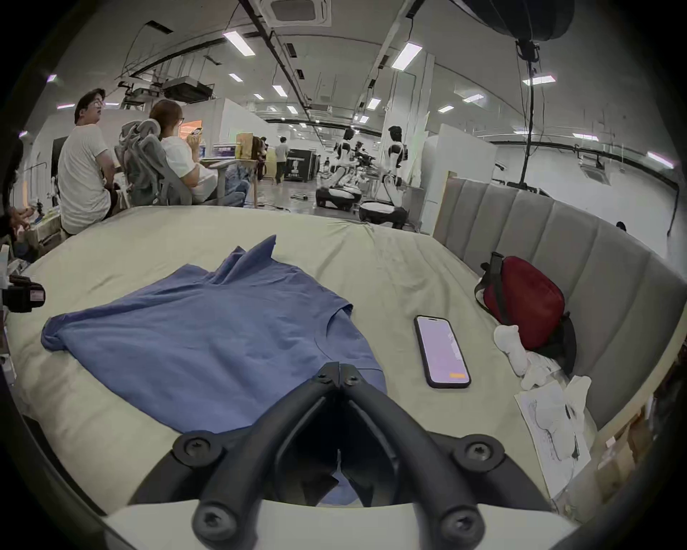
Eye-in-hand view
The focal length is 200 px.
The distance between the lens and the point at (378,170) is 2801 mm.
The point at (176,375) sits 180 mm from the camera.
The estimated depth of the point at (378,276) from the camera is 516 mm.
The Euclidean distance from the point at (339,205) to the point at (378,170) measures 999 mm.
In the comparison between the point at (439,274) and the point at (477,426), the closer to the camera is the point at (477,426).
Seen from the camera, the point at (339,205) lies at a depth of 3523 mm.
